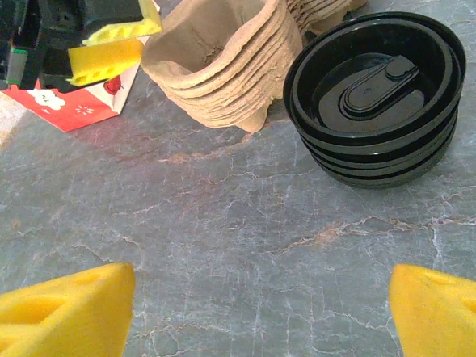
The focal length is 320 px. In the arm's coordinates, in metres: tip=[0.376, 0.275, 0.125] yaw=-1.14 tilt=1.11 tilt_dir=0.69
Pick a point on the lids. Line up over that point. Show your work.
Lids: pixel (376, 98)
Where the gripper would land: (350, 321)
Gap right in the picture ~ 0.044 m
Gap up in the picture ~ 0.102 m
Picture right, in the arm's axes = (cos(yaw), sin(yaw)) = (cos(-1.14), sin(-1.14)) = (0.418, -0.909)
Picture up, in the arm's axes = (-sin(yaw), cos(yaw)) = (0.909, 0.418)
Move = gap right * picture right + gap up * picture up = 0.044 * (0.418, -0.909) + 0.102 * (0.909, 0.418) = (0.111, 0.003) m
New position = tip + move = (0.376, 0.275) + (0.111, 0.003) = (0.487, 0.278) m
Length of the move = sqrt(0.111**2 + 0.003**2) = 0.111 m
Lined up before moving (within 0.02 m)? 0.111 >= 0.02, so no
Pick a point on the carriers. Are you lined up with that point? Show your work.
Carriers: pixel (226, 58)
Where the gripper would land: (350, 321)
Gap right in the picture ~ -0.031 m
Gap up in the picture ~ 0.133 m
Picture right, in the arm's axes = (cos(yaw), sin(yaw)) = (cos(-1.14), sin(-1.14)) = (0.418, -0.909)
Picture up, in the arm's axes = (-sin(yaw), cos(yaw)) = (0.909, 0.418)
Move = gap right * picture right + gap up * picture up = -0.031 * (0.418, -0.909) + 0.133 * (0.909, 0.418) = (0.108, 0.084) m
New position = tip + move = (0.376, 0.275) + (0.108, 0.084) = (0.484, 0.359) m
Length of the move = sqrt(0.108**2 + 0.084**2) = 0.137 m
Lined up (within 0.02 m)? 0.137 >= 0.02, so no
